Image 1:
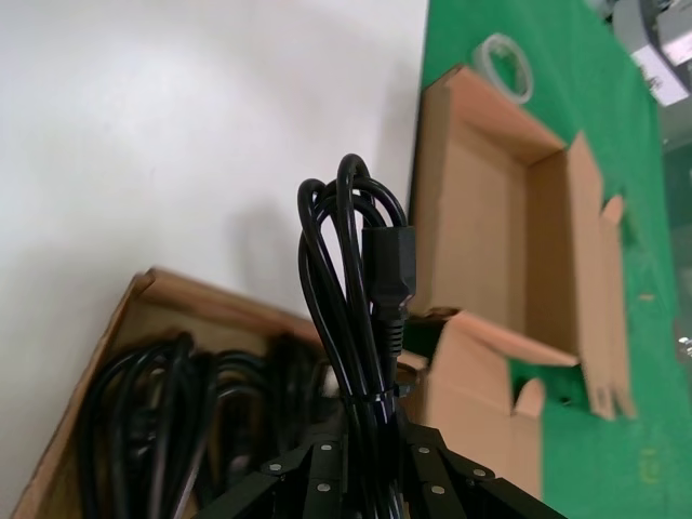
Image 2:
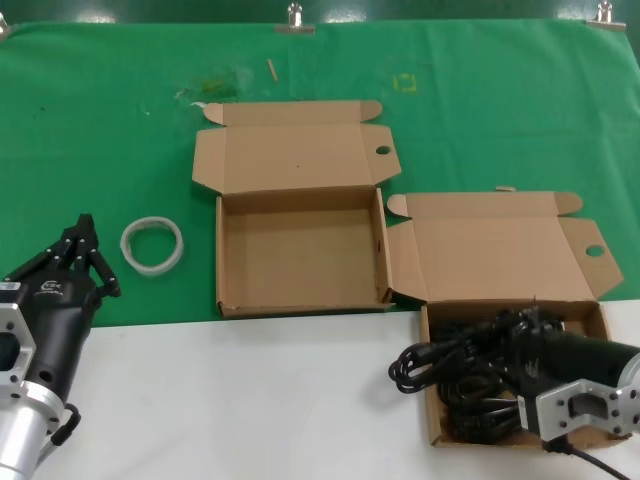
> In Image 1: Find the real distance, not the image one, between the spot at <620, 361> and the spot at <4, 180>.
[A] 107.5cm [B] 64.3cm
[B]
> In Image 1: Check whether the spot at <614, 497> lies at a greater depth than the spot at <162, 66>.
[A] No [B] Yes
[B]
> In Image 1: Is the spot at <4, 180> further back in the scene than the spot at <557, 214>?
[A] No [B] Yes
[A]
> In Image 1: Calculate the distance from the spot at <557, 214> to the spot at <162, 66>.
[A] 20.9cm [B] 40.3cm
[B]
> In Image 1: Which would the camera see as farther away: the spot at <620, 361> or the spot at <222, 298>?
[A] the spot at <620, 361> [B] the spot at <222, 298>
[A]
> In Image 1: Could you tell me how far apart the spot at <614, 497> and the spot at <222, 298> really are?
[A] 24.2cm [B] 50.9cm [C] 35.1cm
[B]
